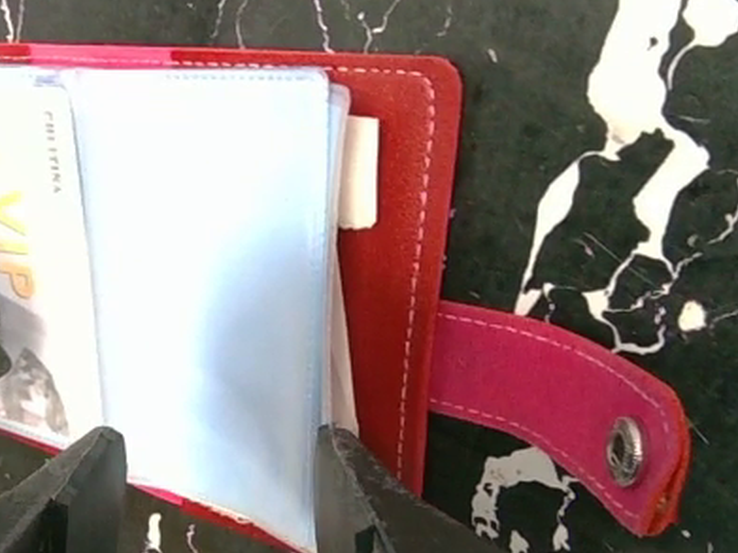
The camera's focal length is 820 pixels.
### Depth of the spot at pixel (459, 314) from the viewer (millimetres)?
147 millimetres from the camera.

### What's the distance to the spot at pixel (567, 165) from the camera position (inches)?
5.3 inches.

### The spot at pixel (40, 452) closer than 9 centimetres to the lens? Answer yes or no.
no

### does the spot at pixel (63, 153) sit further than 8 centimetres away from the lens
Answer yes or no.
yes

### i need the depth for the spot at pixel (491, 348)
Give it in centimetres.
Close to 14.4 centimetres.

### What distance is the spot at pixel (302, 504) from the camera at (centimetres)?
Close to 16.6 centimetres.

